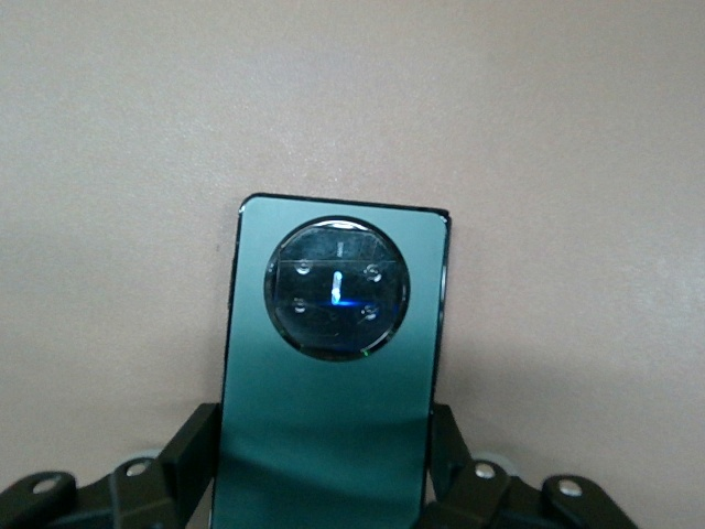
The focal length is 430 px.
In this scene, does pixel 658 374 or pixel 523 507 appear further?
pixel 658 374

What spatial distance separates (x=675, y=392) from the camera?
0.499 ft

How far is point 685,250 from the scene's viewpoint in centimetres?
15.4

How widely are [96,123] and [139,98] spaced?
18mm

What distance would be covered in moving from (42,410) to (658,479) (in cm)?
22.1

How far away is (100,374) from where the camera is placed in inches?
5.96

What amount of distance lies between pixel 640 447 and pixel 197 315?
0.17 metres

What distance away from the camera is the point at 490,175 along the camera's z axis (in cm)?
15.5

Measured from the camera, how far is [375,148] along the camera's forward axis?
0.15 metres

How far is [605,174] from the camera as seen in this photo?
6.10 inches

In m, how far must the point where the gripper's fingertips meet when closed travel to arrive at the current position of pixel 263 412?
0.04

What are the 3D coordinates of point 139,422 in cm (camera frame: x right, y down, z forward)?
(-7.7, 5.6, 15.1)

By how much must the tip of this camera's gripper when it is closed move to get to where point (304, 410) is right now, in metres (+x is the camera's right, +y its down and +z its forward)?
(-0.005, -0.013, -0.027)

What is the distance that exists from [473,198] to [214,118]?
0.10 m

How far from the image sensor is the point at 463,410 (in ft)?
0.50

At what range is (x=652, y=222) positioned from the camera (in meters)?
0.15

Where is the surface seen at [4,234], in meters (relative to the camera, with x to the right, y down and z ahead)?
(-0.127, -0.012, 0.153)

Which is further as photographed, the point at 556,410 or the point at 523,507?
the point at 556,410

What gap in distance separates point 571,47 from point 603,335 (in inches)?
4.20

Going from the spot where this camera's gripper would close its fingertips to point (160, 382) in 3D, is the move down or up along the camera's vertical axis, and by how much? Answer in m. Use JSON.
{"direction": "up", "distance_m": 0.018}

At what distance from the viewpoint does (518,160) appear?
15.5cm

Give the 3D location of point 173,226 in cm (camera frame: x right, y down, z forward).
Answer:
(-6.6, -1.4, 15.3)

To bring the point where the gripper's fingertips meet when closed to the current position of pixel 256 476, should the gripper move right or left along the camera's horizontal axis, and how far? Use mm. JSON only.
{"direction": "left", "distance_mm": 21}

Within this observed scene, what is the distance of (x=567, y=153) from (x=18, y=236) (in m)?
0.20

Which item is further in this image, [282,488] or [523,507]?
[282,488]
